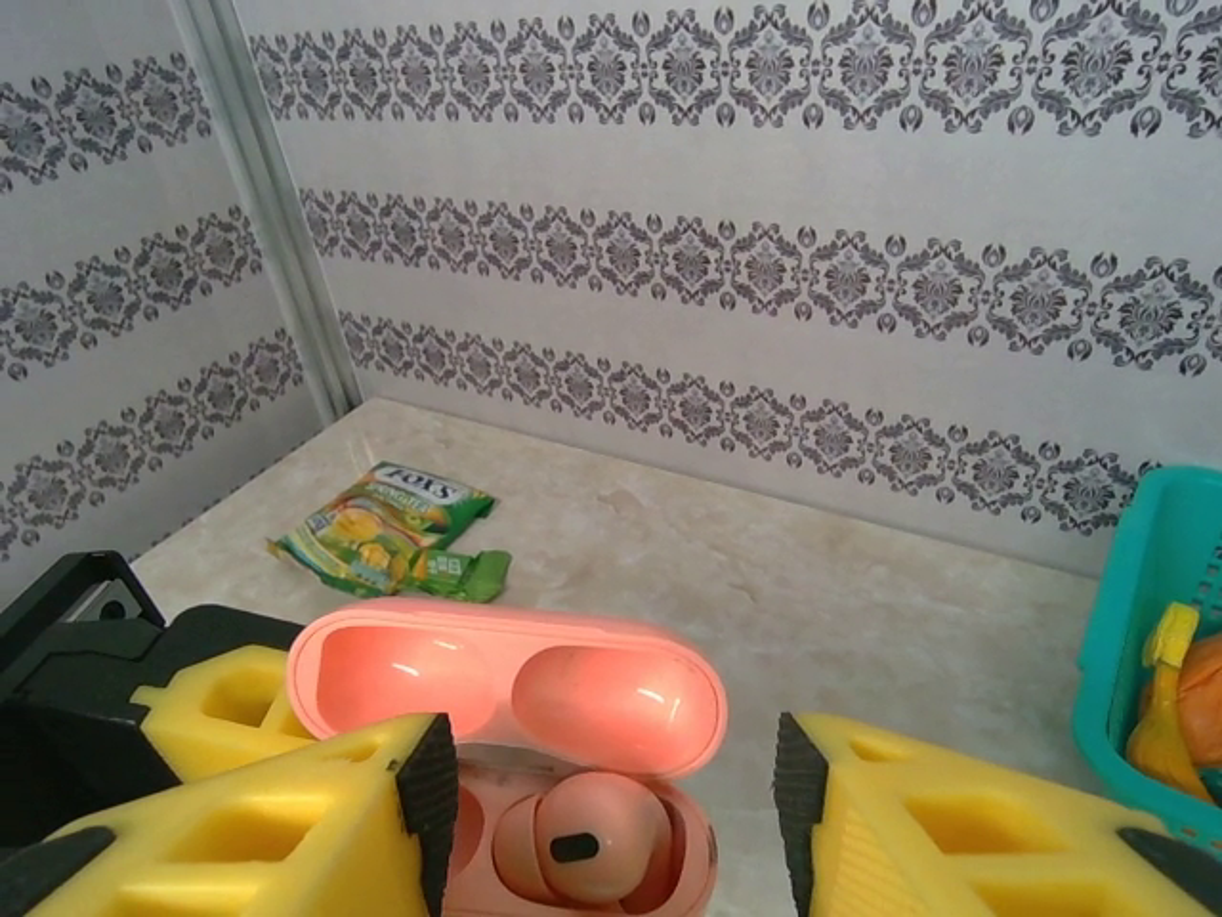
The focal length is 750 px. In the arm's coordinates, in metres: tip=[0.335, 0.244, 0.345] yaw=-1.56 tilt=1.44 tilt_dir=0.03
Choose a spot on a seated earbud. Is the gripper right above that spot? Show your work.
Seated earbud: pixel (581, 843)
Where the gripper would land: (624, 800)
Gap right in the image ~ -0.005 m
Gap up in the image ~ -0.005 m
Image right, in the arm's axes = (cos(yaw), sin(yaw)) = (cos(-1.56), sin(-1.56)) = (0.011, -1.000)
Image up, in the arm's axes = (-sin(yaw), cos(yaw)) = (1.000, 0.011)
Move = gap right * image right + gap up * image up = -0.005 * (0.011, -1.000) + (-0.005) * (1.000, 0.011) = (-0.005, 0.005) m
New position = tip + move = (0.335, 0.244) + (-0.005, 0.005) = (0.330, 0.249) m
Length of the move = sqrt((-0.005)**2 + 0.005**2) = 0.007 m
Lined up (within 0.02 m)? 0.007 < 0.02, so yes
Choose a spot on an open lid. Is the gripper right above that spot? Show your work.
Open lid: pixel (505, 686)
Where the gripper would land: (624, 800)
Gap right in the image ~ -0.015 m
Gap up in the image ~ 0.009 m
Image right, in the arm's axes = (cos(yaw), sin(yaw)) = (cos(-1.56), sin(-1.56)) = (0.011, -1.000)
Image up, in the arm's axes = (-sin(yaw), cos(yaw)) = (1.000, 0.011)
Move = gap right * image right + gap up * image up = -0.015 * (0.011, -1.000) + 0.009 * (1.000, 0.011) = (0.009, 0.015) m
New position = tip + move = (0.335, 0.244) + (0.009, 0.015) = (0.344, 0.259) m
Length of the move = sqrt(0.009**2 + 0.015**2) = 0.017 m
Lined up (within 0.02 m)? 0.017 < 0.02, so yes
